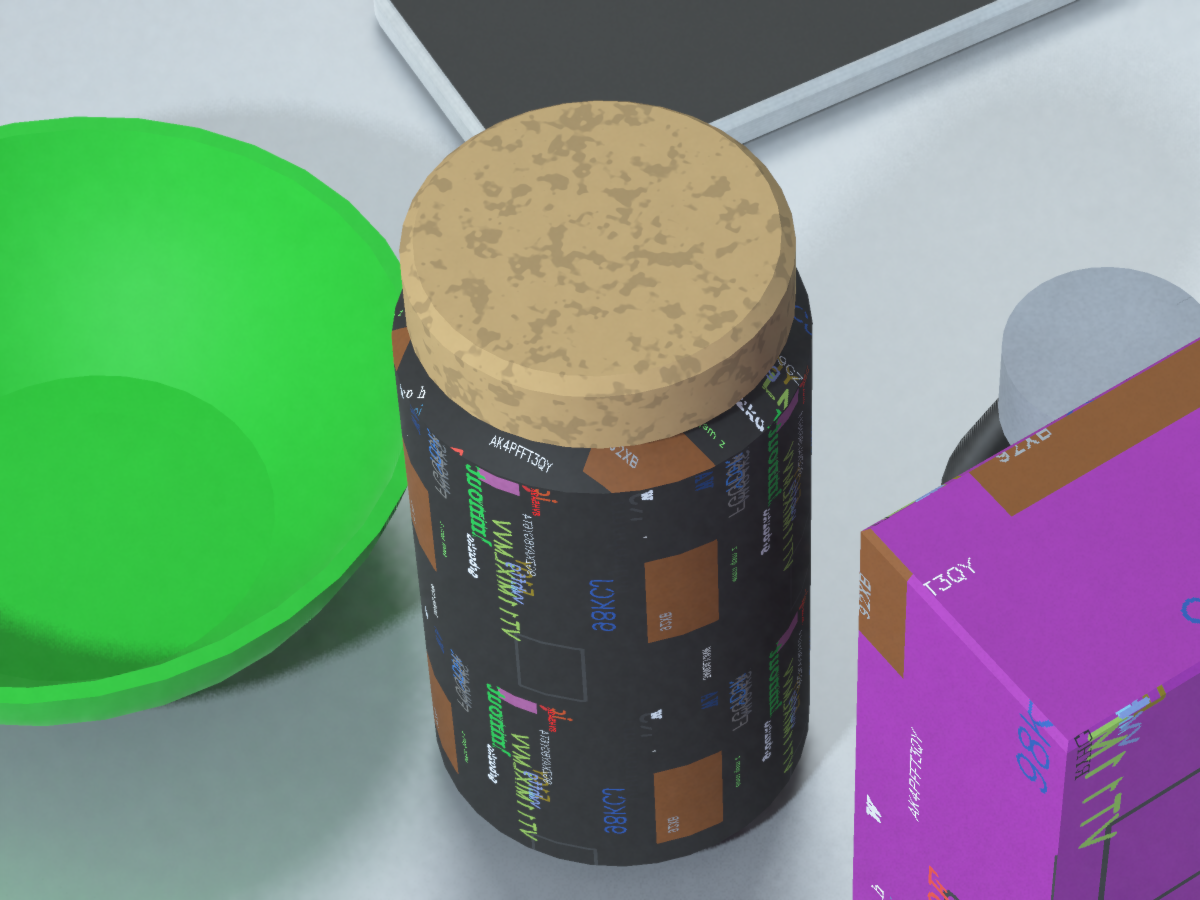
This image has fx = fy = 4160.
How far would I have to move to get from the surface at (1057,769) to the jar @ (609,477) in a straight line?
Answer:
approx. 134 mm
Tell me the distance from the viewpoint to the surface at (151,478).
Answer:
approx. 703 mm
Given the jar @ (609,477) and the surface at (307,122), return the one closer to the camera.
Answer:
the jar @ (609,477)
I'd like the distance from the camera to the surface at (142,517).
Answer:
approx. 697 mm
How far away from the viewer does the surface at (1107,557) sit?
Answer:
approx. 465 mm
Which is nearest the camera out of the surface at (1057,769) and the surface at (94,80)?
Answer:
the surface at (1057,769)
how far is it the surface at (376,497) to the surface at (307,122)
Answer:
approx. 114 mm
